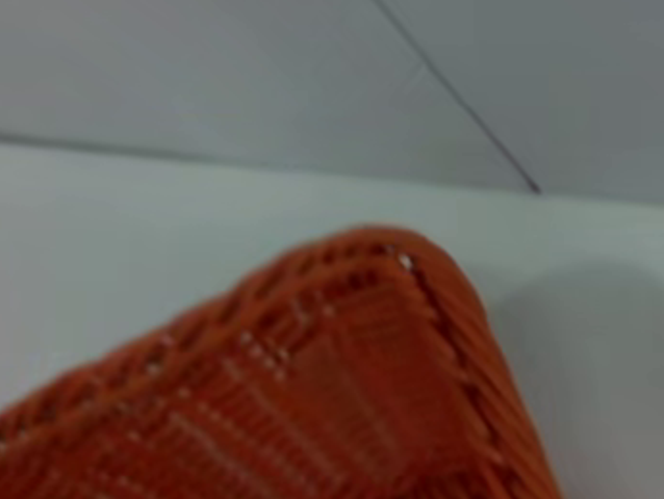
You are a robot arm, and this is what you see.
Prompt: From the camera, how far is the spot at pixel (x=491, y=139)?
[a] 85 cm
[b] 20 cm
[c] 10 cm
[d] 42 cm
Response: d

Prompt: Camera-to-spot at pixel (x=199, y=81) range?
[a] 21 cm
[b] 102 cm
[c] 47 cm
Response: c

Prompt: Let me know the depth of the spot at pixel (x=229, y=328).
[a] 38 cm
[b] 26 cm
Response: a

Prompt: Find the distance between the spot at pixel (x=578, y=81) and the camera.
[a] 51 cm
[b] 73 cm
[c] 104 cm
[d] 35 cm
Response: d

